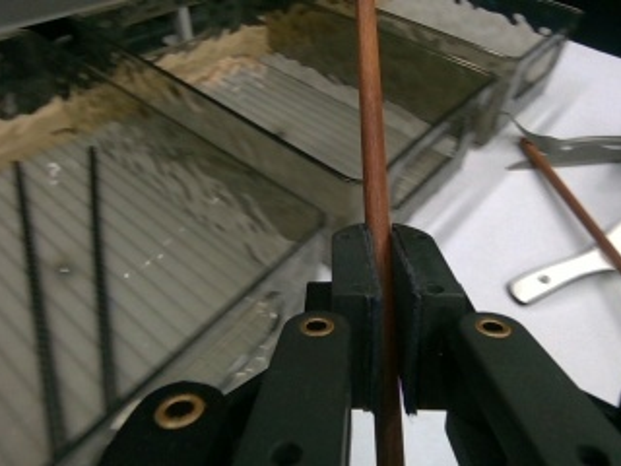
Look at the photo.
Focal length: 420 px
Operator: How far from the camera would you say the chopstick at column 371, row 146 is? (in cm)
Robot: Roughly 11.8 cm.
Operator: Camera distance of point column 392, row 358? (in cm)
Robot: Roughly 8.7 cm.
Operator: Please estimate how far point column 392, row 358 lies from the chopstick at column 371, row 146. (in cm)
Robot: Roughly 5.9 cm.
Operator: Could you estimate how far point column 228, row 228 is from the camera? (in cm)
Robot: Roughly 25.4 cm.
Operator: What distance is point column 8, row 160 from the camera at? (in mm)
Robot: Roughly 306 mm.
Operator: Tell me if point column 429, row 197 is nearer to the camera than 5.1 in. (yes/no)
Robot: No.
